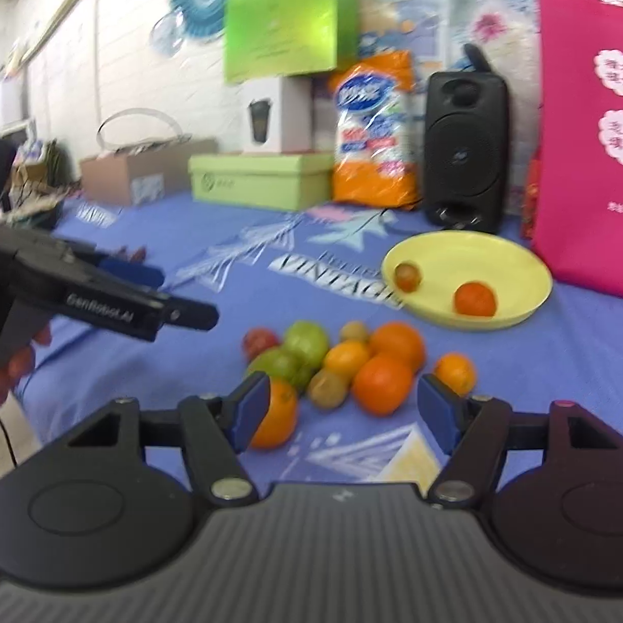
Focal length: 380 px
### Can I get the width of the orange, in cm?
~3.6 cm

